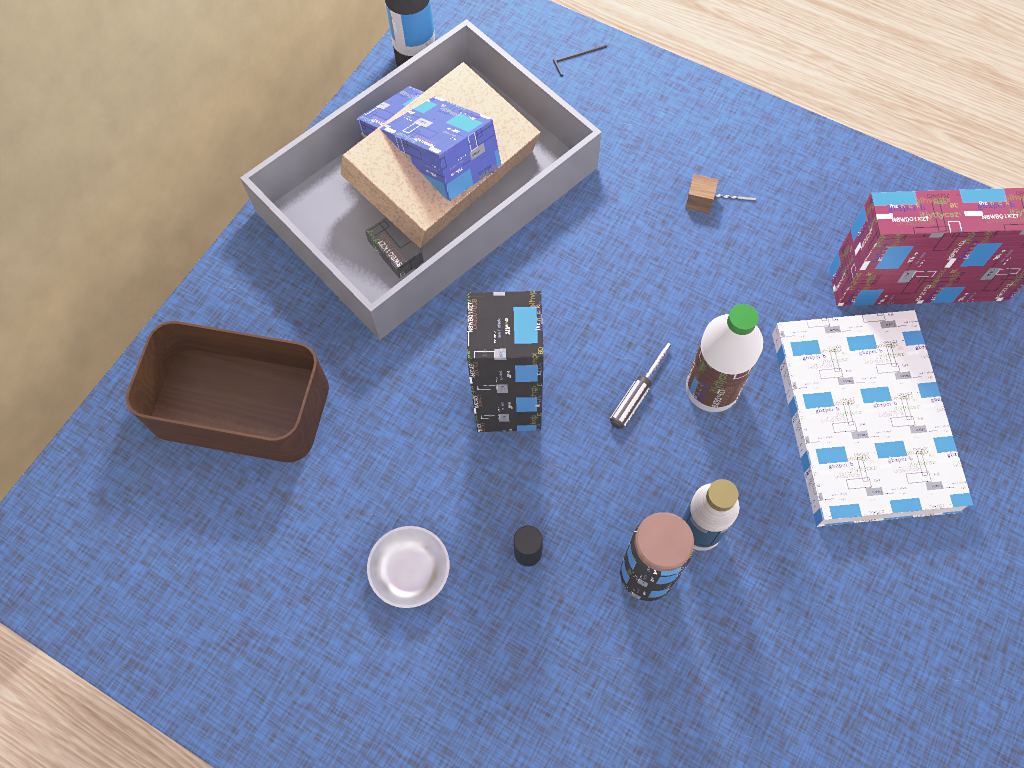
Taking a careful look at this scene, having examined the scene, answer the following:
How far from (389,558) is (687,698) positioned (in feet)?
1.17

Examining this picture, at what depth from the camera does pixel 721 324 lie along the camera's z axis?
1.02 metres

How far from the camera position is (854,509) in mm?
1060

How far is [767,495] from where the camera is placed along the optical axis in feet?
3.60

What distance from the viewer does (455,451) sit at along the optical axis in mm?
1126

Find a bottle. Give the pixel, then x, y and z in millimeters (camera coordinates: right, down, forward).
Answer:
(712,513), at (204, 132, 973)

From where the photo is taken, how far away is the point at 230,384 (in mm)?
1162

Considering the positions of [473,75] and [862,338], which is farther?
[473,75]

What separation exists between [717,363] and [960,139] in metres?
1.33

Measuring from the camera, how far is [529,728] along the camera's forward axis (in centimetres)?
100.0

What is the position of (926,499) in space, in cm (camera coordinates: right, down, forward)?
(46.2, 12.9, 106.3)

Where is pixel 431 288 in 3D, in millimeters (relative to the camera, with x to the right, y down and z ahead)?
(-100, -119, 1187)

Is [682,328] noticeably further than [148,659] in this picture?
Yes

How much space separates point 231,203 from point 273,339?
1.582 feet

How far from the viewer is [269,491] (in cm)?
110.9

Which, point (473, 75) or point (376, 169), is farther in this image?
point (473, 75)

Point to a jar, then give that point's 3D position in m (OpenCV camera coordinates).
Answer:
[656, 556], at (0.139, 0.166, 0.918)

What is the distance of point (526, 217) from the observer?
1.24 metres

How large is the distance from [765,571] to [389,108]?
0.74 meters
